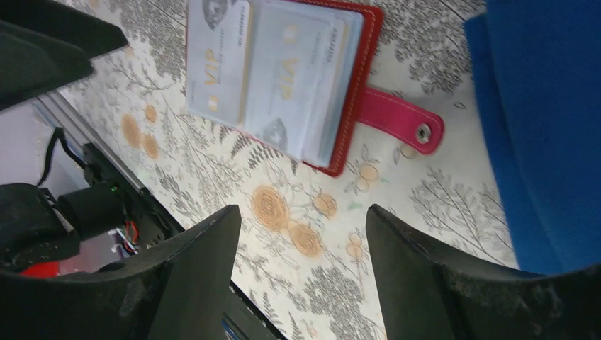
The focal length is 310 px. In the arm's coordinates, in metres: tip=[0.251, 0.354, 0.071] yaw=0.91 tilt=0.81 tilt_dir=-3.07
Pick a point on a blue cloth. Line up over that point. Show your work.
Blue cloth: pixel (535, 37)
Spot straight below the gripper: (360, 176)
Offset right in the picture: about 0.080 m
Offset up in the picture: about 0.075 m
Picture right, in the arm's axes = (cos(yaw), sin(yaw)) = (cos(0.91), sin(0.91)) = (0.614, 0.790)
Picture up, in the arm's axes = (-sin(yaw), cos(yaw)) = (-0.790, 0.614)
Move = offset right * picture right + offset up * picture up = 0.080 * (0.614, 0.790) + 0.075 * (-0.790, 0.614) = (-0.010, 0.109) m
Goal = tip + move = (0.251, 0.354) + (-0.010, 0.109) = (0.241, 0.463) m
Length of the move = sqrt((-0.010)^2 + 0.109^2) = 0.109 m
Already lined up (within 0.02 m)? 0.109 >= 0.02, so no
